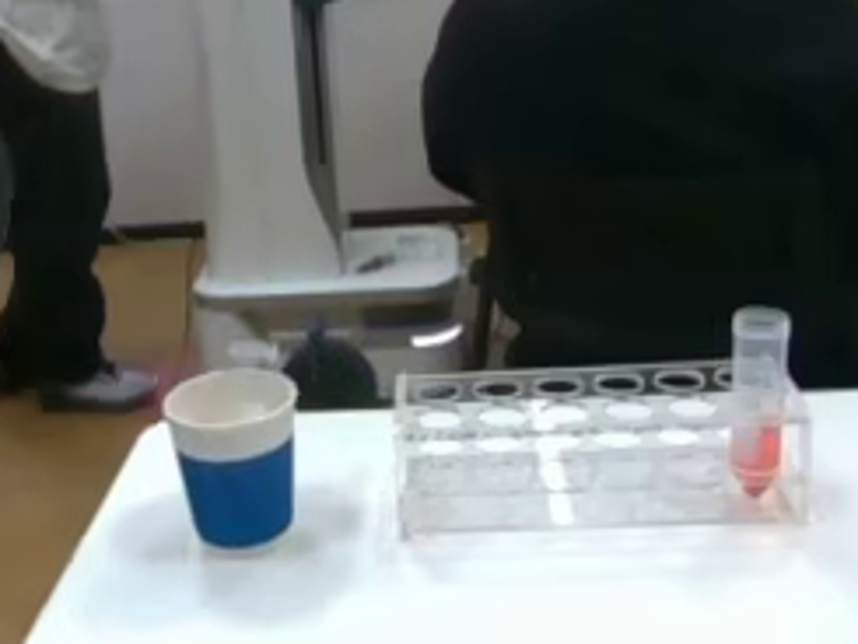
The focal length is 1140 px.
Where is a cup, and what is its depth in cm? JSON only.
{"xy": [229, 411], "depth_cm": 68.6}
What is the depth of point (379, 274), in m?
2.40
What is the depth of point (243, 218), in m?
2.36
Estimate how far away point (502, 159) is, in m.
1.33
